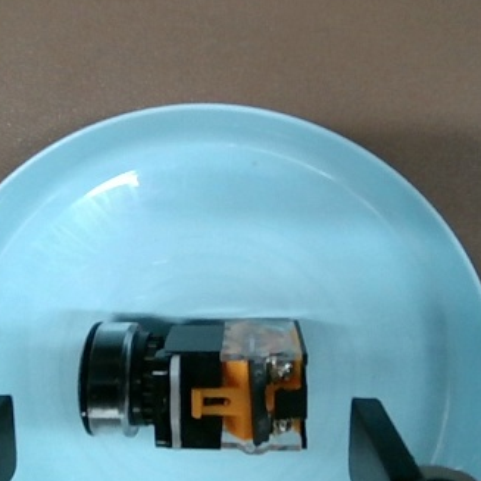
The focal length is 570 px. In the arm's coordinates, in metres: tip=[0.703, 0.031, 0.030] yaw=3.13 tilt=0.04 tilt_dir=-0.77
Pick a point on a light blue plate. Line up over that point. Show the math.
Light blue plate: pixel (186, 211)
Going straight down, the gripper lands at: (182, 429)
Offset right in the image ≈ 0.001 m
Offset up in the image ≈ 0.062 m
Image right, in the arm's axes = (cos(yaw), sin(yaw)) = (cos(3.13), sin(3.13)) = (-1.000, 0.012)
Image up, in the arm's axes = (-sin(yaw), cos(yaw)) = (-0.012, -1.000)
Move = offset right · image right + offset up · image up = 0.001 · (-1.000, 0.012) + 0.062 · (-0.012, -1.000) = (-0.002, -0.062) m
Goal = tip + move = (0.703, 0.031) + (-0.002, -0.062) = (0.701, -0.031) m
Distance to move = √((-0.002)² + (-0.062)²) = 0.062 m
Lined up before the move (within 0.02 m)? 0.062 ≥ 0.02, so no
